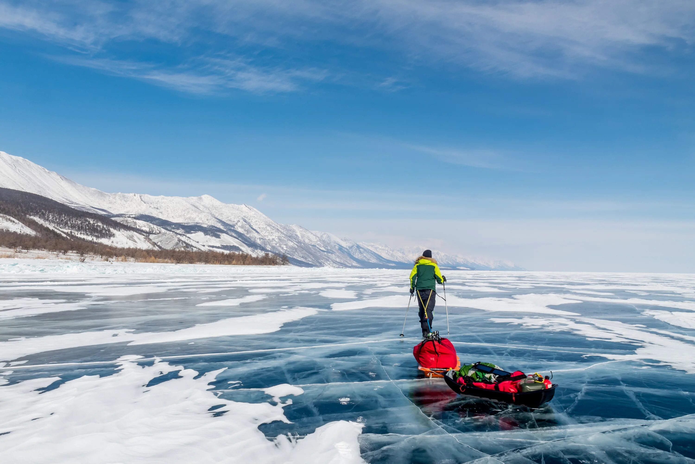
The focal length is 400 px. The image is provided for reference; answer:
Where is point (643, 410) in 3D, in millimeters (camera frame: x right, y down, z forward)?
(3942, 2376, 5277)

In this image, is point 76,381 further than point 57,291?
No

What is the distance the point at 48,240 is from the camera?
7281 centimetres

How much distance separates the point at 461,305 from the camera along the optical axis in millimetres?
17297

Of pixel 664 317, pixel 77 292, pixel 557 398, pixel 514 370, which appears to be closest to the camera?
pixel 557 398

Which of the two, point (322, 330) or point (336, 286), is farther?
point (336, 286)

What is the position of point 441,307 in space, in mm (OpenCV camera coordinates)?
(3917, 3148, 16453)

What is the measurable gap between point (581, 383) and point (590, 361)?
67.3 inches

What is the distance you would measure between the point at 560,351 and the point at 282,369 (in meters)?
5.92

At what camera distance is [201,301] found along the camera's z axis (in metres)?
17.2

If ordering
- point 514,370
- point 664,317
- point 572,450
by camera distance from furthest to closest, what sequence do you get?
point 664,317, point 514,370, point 572,450

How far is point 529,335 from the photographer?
10.3 meters

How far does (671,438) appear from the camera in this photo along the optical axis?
14.5ft

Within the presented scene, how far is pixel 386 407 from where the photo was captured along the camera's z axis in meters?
5.29

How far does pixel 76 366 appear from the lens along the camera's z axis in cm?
694

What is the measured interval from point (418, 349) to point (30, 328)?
33.1 feet

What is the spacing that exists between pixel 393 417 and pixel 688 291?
31974mm

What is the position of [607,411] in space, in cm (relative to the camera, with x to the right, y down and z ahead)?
(342, 236, 521)

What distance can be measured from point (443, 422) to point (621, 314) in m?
13.4

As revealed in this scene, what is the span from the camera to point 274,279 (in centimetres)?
3600

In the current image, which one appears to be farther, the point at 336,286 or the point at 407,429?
the point at 336,286

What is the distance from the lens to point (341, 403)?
213 inches

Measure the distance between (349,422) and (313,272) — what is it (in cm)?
5380
